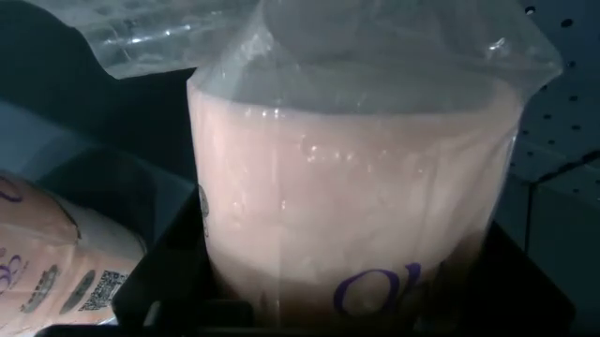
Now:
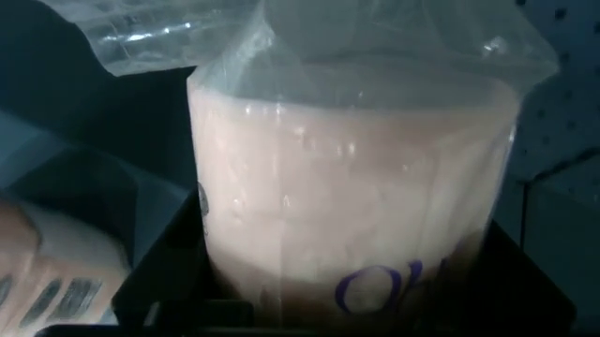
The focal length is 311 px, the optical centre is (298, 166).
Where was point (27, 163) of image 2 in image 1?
[50, 161]
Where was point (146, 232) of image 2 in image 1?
[165, 227]
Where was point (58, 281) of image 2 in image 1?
[93, 272]
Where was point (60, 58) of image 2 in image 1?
[78, 59]
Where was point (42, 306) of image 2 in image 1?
[79, 295]
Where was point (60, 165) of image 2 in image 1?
[81, 163]
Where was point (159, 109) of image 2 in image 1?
[175, 108]
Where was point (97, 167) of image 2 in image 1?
[116, 164]
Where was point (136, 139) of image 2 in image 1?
[153, 137]
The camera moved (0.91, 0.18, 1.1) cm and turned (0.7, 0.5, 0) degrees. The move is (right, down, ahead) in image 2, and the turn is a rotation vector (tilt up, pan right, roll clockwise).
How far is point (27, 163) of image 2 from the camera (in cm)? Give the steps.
In image 1: (50, 161)
Lens distortion: small
Corrected for the turn = (50, 161) rotated by (-0.7, -0.5, 0) degrees = (46, 165)
Disparity in x = 46 − 27 = 19 px
Pixels from centre = 46 − 298 = -252 px
Depth = (focal length × move right − pixels from centre × move ahead) ÷ disparity = (311 × 0.91 − (-252) × 1.1) ÷ 19 = (283.01 − (-277.2)) ÷ 19 = 560.21 ÷ 19 = 29.5 cm
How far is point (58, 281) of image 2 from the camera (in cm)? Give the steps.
In image 1: (93, 272)
Lens distortion: small
Corrected for the turn = (93, 272) rotated by (-0.7, -0.5, 0) degrees = (88, 277)
Disparity in x = 88 − 58 = 30 px
Pixels from centre = 88 − 298 = -210 px
Depth = (focal length × move right − pixels from centre × move ahead) ÷ disparity = (311 × 0.91 − (-210) × 1.1) ÷ 30 = (283.01 − (-231)) ÷ 30 = 514.01 ÷ 30 = 17.1 cm
